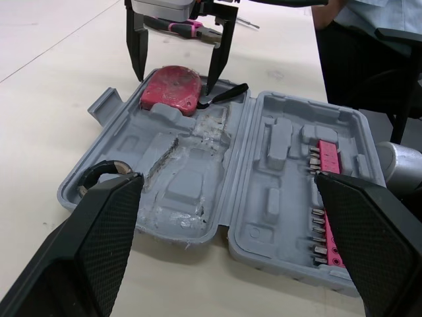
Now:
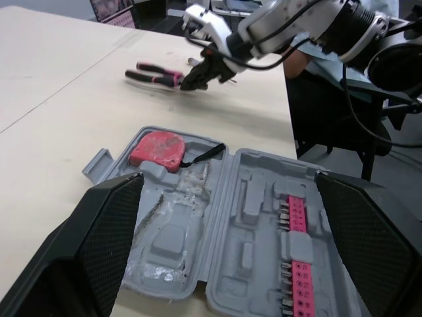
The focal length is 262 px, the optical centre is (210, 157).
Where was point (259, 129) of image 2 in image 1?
[284, 75]
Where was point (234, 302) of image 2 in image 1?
[259, 249]
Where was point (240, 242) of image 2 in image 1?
[265, 188]
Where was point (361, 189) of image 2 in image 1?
on the gripper
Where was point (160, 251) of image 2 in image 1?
[176, 195]
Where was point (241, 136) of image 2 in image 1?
[263, 81]
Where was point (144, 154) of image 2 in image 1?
[156, 96]
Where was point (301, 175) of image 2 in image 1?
[332, 120]
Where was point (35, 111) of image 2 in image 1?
[40, 59]
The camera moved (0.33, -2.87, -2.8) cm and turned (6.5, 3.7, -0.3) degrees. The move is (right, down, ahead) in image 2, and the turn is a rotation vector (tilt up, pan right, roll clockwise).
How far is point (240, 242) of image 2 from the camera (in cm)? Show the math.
Same point in image 1: (265, 188)
Lens distortion: small
Corrected for the turn = (265, 188) rotated by (-6.5, -3.7, 0.3) degrees = (248, 218)
Shift in y = 218 - 242 = -24 px
Pixels from centre = 218 - 157 = 61 px
Depth = (focal length · move down - pixels from centre · move ahead) / shift = (262 · (-2.87) - 61 · (-2.8)) / (-24) = (-751.94 - (-170.8)) / (-24) = -581.14 / (-24) = 24.2 cm
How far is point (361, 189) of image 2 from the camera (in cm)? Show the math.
Same point in image 1: it moves with the camera, so can't triangulate
Depth by eye ≈ 7.4 cm
